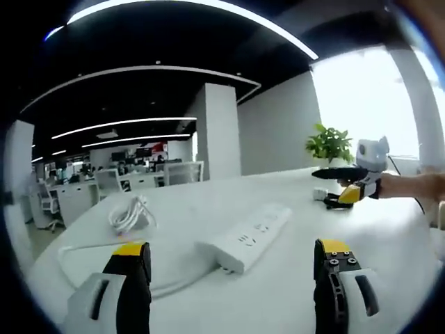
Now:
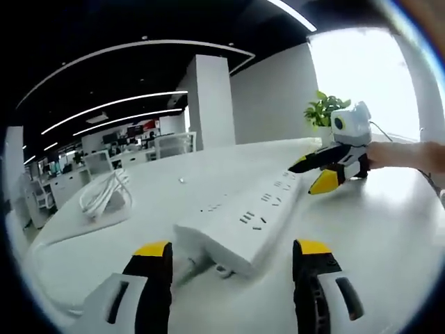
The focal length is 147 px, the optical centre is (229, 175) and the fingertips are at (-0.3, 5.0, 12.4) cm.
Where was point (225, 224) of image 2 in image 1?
[229, 240]
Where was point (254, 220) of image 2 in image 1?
[247, 240]
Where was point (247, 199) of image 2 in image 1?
[245, 226]
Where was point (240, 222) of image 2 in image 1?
[238, 240]
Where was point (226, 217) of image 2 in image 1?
[230, 236]
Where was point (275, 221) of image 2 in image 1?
[262, 241]
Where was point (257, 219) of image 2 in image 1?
[250, 239]
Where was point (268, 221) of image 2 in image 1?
[257, 241]
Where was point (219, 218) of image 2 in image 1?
[226, 237]
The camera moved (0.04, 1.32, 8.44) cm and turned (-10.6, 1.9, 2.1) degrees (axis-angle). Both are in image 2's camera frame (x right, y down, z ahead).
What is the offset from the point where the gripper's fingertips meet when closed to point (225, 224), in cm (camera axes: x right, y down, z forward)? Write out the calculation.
Match in image 1: (229, 240)
Lens distortion: too large to triangulate
Depth by eye ≈ 12.6 cm
Right of the camera = (x - centre x) · depth / focal length = (225 - 229) · 12.6 / 147 = -0.3 cm
Down from the camera = (y - centre y) · depth / focal length = (224 - 175) · 12.6 / 147 = 4.2 cm
Offset = (right, down, depth) - fingertips = (-0.3, 4.2, 12.6) - (-0.3, 5.0, 12.4) = (0.0, -0.8, 0.2) cm
Between the fingers? yes
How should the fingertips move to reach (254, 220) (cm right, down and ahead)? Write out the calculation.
Match in image 1: (247, 240)
Lens distortion: too large to triangulate
Depth by eye ≈ 13.6 cm
Right of the camera ≈ 2.4 cm
Down from the camera ≈ 4.3 cm
Offset = (right, down, depth) - fingertips = (2.4, 4.3, 13.6) - (-0.3, 5.0, 12.4) = (2.7, -0.7, 1.2) cm
Between the fingers? maybe
